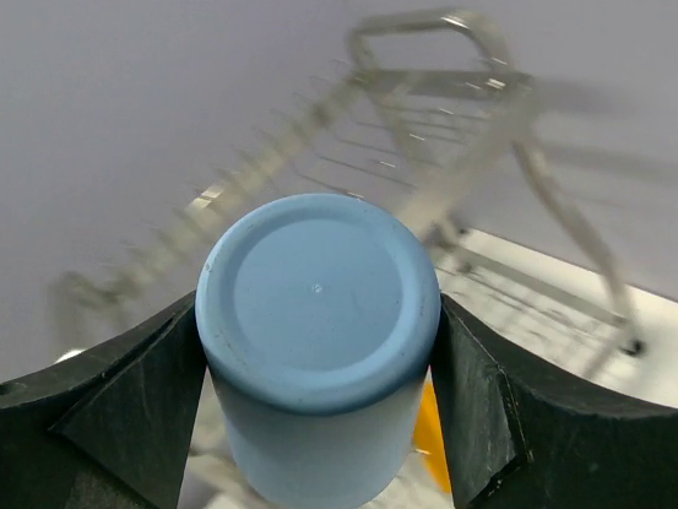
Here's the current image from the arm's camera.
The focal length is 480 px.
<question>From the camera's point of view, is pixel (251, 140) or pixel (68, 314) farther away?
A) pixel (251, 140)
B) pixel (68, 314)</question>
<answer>A)</answer>
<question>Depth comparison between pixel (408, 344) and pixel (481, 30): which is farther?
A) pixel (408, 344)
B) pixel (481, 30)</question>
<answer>B)</answer>
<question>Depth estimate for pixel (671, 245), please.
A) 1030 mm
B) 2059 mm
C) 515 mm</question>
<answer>C)</answer>
